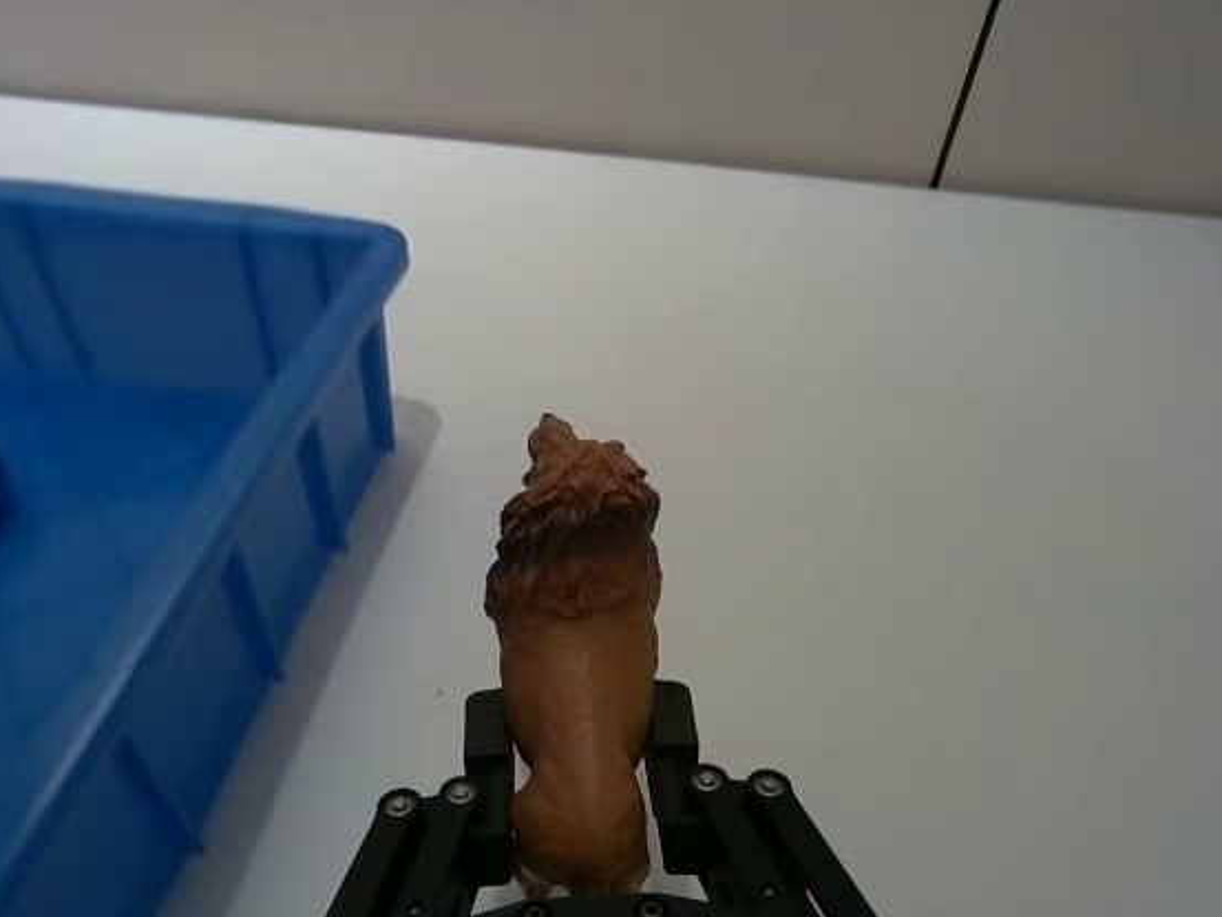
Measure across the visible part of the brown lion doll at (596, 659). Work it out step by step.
Real span ≈ 2.9 cm
Edge pixels: (500, 655), (656, 662)
Apparent span = √((656 − 500)² + (662 − 655)²) = 156 px
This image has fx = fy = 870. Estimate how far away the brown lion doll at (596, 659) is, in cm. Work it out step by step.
Depth = focal length × real span ÷ apparent span = 870 × 2.9 ÷ 156 = 16.2 cm
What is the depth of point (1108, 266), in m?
0.412
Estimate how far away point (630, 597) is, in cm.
16.1
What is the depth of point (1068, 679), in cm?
24.7
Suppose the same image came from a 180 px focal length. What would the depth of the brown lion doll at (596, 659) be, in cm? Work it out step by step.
Depth = focal length × real span ÷ apparent span = 180 × 2.9 ÷ 156 = 3.3 cm
